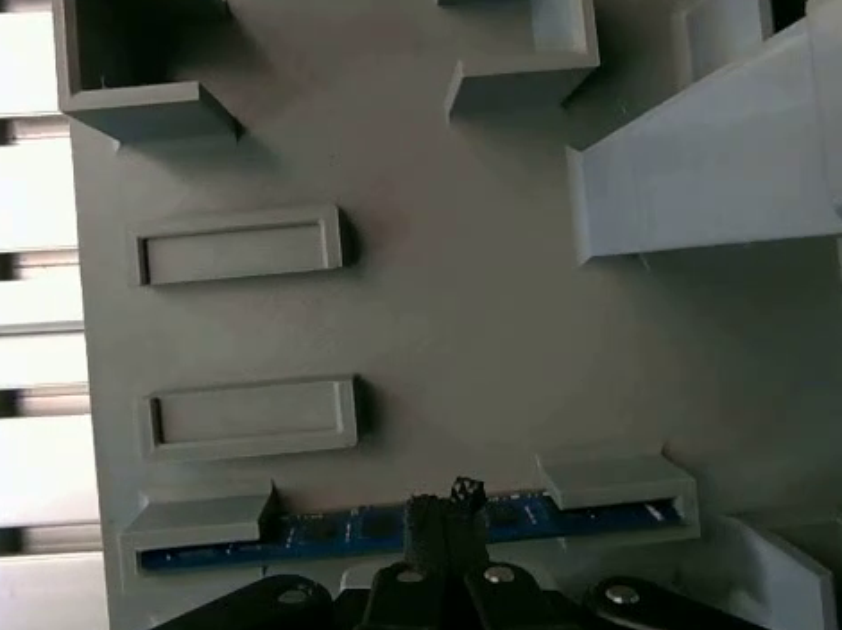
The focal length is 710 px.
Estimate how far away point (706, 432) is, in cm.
20.2
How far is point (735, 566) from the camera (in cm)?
19.8
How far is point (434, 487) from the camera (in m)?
0.199
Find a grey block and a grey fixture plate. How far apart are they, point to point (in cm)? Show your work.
Grey block: at (230, 246), depth ~ 19.1 cm
Grey fixture plate: at (497, 353), depth ~ 20.1 cm
Offset across the image ~ 7.9 cm
Depth offset = 20.1 - 19.1 = 1.0 cm
Straight-line distance = sqrt(offset across the image**2 + depth offset**2) = sqrt(7.9**2 + 1.0**2) = 8.0 cm
